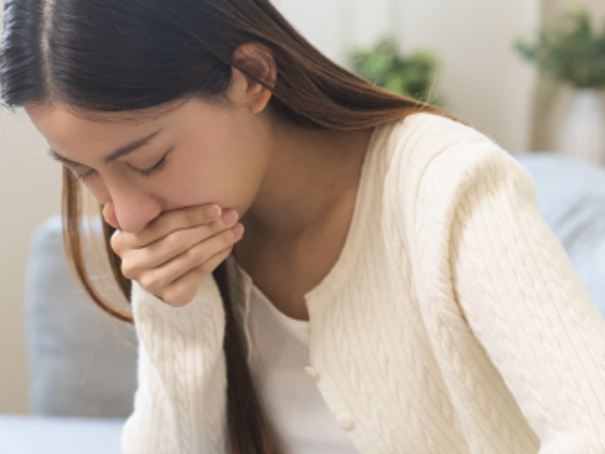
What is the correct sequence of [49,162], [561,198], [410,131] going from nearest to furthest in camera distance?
[410,131], [561,198], [49,162]

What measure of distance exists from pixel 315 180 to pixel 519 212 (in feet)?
0.71

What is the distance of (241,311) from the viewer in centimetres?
110

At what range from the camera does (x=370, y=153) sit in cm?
101

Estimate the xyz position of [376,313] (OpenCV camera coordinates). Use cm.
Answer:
(6, 7, 100)

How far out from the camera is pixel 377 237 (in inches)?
39.2

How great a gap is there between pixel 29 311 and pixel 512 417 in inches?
49.3

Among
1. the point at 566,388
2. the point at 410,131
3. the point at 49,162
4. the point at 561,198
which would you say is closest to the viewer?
the point at 566,388

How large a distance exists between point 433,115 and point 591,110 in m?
1.64

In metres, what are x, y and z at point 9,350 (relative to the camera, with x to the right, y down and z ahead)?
(-0.68, 0.29, 2.71)

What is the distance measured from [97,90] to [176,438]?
399 millimetres

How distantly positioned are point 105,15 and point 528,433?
18.6 inches

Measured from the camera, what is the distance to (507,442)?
3.12ft

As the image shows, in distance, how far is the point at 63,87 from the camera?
2.79 ft

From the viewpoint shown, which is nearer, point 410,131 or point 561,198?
point 410,131

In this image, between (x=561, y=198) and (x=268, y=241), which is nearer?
(x=268, y=241)

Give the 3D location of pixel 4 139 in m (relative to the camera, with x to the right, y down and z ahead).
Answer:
(-0.67, -0.20, 2.62)

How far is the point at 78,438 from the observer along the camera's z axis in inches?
75.0

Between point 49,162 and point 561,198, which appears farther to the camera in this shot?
point 49,162

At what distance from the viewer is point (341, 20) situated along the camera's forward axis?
2.65m

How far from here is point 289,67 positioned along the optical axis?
94 centimetres

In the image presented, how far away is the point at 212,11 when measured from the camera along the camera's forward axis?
870mm

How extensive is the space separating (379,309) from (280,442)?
0.19 metres
